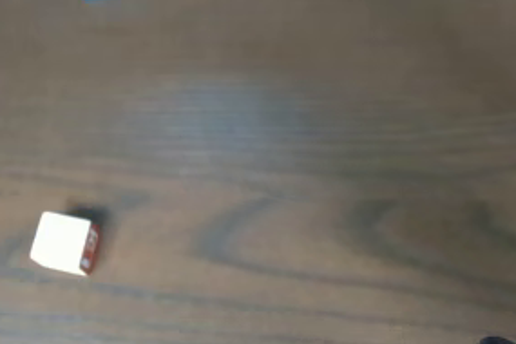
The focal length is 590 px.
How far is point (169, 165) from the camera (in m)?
0.39
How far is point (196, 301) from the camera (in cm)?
36.4
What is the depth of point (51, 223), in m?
0.36
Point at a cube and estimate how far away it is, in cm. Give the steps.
Position in the image: (64, 248)
Edge pixels: (34, 235), (96, 251)
Apparent size = sqrt((96 - 34)^2 + (251 - 235)^2) = 64 px
Real size ≈ 3.8 cm
Distance from the camera = focal length * real size / apparent size = 590 * 3.8 / 64 = 35.0 cm
